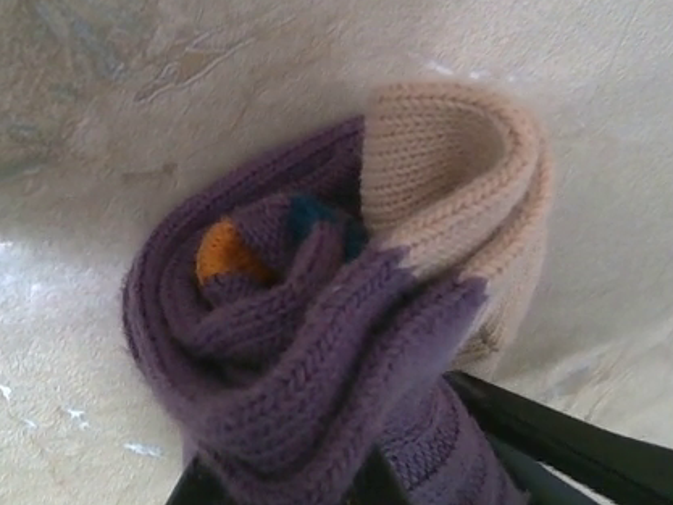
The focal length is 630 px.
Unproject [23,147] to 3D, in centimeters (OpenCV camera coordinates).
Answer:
(-4.6, -1.5, 8.8)

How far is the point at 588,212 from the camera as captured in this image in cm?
15.8

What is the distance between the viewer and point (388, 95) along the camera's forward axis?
0.312 feet

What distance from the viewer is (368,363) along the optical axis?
0.237 feet

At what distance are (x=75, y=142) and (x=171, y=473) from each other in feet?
0.270

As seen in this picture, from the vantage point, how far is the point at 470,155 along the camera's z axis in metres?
0.089

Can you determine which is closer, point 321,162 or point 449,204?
point 449,204

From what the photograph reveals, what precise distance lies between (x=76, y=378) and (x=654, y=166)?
141mm

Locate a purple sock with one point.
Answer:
(297, 333)

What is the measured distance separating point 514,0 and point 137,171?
7.4cm

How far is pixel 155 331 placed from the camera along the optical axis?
8.4cm

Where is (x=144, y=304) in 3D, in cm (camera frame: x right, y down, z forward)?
(-2.8, 0.7, 8.9)

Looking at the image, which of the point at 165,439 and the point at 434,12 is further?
the point at 165,439

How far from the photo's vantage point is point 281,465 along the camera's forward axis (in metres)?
0.065

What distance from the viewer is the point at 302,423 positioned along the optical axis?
0.216 ft

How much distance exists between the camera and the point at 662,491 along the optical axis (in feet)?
0.394

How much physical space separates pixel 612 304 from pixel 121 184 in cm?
14.3

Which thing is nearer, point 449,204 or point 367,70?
point 449,204
